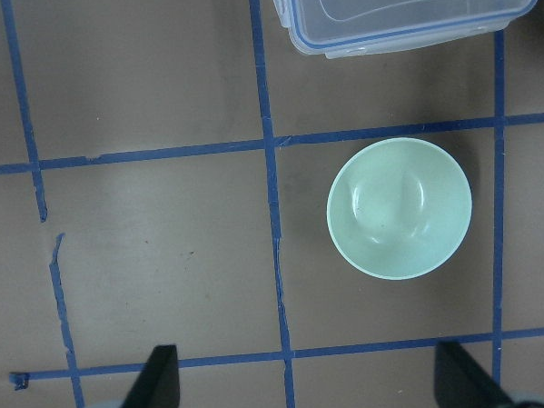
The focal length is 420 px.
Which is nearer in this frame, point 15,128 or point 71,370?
point 15,128

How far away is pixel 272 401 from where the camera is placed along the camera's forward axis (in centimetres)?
49.6

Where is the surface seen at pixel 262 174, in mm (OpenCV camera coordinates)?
(-10, -31, 445)

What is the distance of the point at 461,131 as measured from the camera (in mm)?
436

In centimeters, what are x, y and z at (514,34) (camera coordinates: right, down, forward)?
(24.2, -16.9, 41.7)

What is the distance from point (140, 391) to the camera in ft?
0.38

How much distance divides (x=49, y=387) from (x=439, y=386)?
19.54 inches

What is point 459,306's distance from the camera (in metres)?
0.47

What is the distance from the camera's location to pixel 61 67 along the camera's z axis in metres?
0.42

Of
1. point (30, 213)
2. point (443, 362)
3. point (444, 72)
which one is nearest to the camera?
point (443, 362)

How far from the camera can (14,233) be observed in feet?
1.50

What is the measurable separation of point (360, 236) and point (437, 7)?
0.22 m

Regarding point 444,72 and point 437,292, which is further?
point 437,292

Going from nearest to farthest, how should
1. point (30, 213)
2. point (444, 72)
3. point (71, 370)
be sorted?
1. point (444, 72)
2. point (30, 213)
3. point (71, 370)

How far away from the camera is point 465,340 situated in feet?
1.58

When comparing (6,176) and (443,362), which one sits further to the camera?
(6,176)

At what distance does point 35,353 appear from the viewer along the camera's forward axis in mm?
484

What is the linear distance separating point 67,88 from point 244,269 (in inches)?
10.33

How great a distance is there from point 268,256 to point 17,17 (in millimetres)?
350

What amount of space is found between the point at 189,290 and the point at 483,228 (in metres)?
0.33

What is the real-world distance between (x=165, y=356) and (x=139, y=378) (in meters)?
0.01

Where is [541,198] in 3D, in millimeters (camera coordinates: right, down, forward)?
(288, -6, 449)

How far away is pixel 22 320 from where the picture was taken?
0.48 metres
